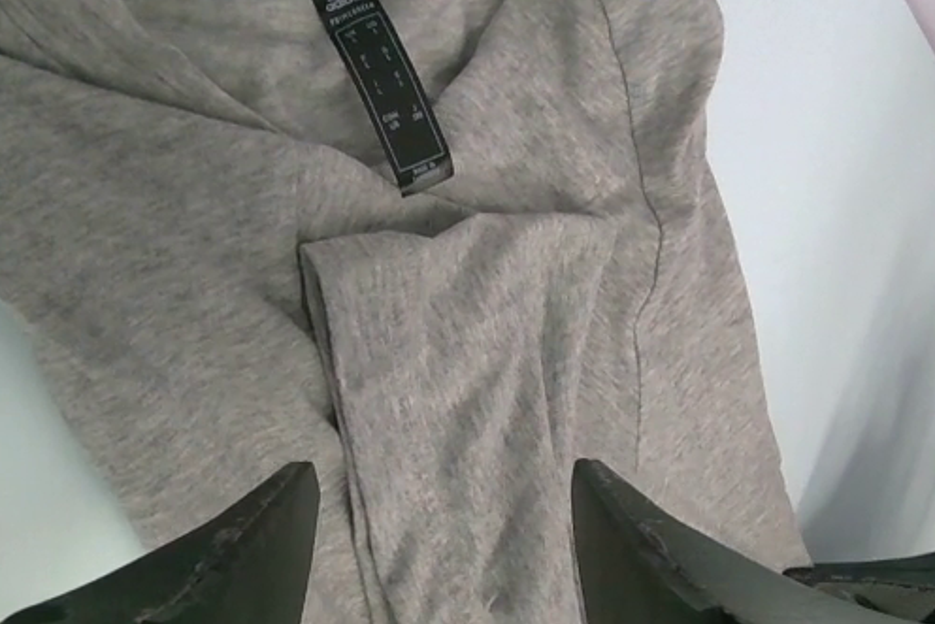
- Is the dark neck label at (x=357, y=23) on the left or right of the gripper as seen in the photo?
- left
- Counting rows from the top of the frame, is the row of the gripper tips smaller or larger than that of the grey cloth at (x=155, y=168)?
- larger
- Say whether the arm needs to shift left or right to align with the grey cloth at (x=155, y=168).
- left
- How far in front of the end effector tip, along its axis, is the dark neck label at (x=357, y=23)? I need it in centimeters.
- 11.9 centimeters
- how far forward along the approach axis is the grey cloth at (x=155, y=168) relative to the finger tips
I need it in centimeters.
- 7.0 centimeters
